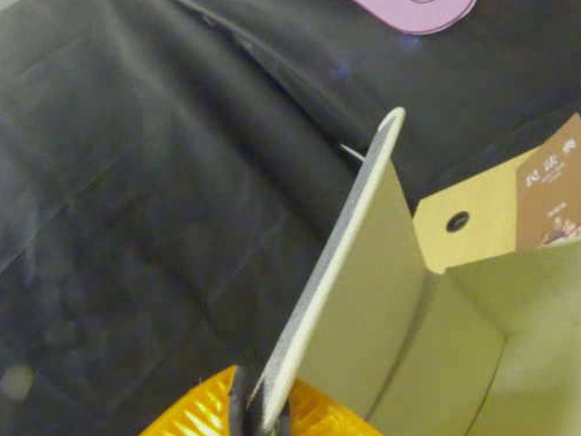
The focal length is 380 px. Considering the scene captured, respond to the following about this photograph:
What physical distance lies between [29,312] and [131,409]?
33.0cm

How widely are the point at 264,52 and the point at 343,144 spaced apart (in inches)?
15.56

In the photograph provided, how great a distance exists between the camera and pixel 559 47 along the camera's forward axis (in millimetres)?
596

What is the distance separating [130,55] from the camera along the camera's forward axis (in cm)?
93.0

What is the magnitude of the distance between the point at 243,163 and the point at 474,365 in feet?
2.516

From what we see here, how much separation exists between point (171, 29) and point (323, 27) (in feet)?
1.529

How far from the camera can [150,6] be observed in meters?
0.992

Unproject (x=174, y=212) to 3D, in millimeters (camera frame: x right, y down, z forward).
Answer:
(-266, -16, 851)

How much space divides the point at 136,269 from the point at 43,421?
47.0 cm

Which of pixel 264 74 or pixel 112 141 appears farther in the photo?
pixel 264 74

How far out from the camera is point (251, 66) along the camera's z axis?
1.032 meters

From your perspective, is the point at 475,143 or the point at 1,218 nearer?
the point at 1,218

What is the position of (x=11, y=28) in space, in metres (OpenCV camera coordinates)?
(-0.851, -0.689, 0.800)

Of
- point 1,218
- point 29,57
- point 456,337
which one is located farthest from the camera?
point 29,57

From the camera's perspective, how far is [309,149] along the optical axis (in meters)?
1.017

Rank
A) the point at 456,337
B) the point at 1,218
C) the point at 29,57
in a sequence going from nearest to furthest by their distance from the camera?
1. the point at 456,337
2. the point at 1,218
3. the point at 29,57

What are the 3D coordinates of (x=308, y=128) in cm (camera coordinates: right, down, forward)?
(5.2, -28.7, 103.9)

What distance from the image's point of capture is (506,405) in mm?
321

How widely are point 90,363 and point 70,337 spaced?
0.076 meters

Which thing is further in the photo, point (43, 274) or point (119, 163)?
point (119, 163)

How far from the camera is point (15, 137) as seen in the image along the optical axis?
2.452ft

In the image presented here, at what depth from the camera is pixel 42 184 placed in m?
0.749

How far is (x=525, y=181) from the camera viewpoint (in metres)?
0.595
